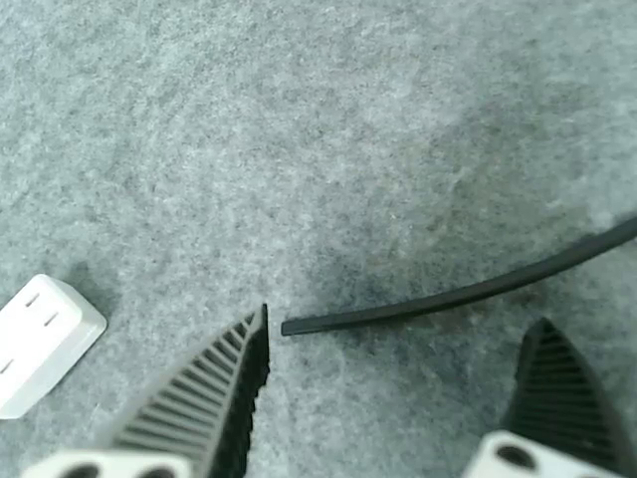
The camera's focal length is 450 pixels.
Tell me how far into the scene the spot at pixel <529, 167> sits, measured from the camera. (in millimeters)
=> Close to 149 millimeters.
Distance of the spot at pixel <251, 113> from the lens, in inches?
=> 7.4 inches, roughly.
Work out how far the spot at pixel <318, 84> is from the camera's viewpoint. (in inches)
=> Its depth is about 7.1 inches.
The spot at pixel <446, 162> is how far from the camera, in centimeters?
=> 15.8 centimeters or so.
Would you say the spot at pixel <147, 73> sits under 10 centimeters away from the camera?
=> No.
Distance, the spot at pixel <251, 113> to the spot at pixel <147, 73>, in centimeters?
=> Around 6.1 centimeters, point to point.
